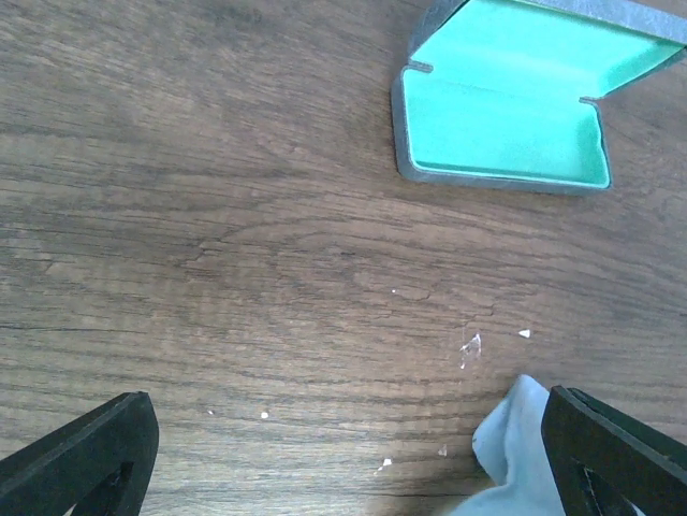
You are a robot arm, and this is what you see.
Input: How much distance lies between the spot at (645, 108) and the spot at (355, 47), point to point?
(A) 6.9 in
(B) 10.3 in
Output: B
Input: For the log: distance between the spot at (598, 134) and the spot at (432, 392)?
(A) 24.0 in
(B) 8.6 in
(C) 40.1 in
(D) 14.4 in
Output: B
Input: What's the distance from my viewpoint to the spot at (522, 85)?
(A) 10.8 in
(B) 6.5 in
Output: A
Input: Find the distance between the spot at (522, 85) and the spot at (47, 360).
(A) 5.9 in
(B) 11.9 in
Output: B
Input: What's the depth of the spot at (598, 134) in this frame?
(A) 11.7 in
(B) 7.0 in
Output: A
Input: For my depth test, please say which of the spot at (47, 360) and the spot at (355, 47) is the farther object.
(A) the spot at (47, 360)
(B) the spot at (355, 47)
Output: B
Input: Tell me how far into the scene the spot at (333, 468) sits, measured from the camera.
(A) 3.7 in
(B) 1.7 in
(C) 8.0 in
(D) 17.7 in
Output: C
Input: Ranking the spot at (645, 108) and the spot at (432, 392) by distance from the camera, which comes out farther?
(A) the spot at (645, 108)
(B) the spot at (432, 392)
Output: A
